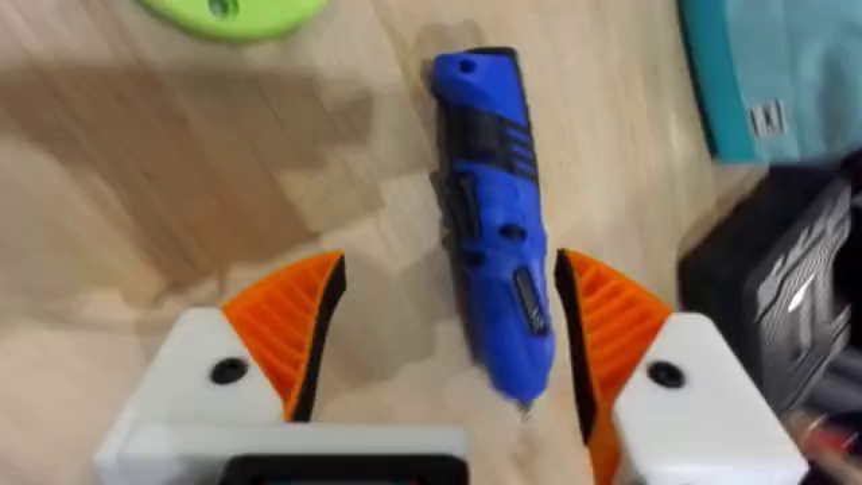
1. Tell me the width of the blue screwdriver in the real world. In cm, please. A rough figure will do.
5 centimeters.
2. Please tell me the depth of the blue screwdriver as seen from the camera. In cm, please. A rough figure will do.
24 centimeters.
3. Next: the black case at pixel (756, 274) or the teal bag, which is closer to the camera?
The teal bag.
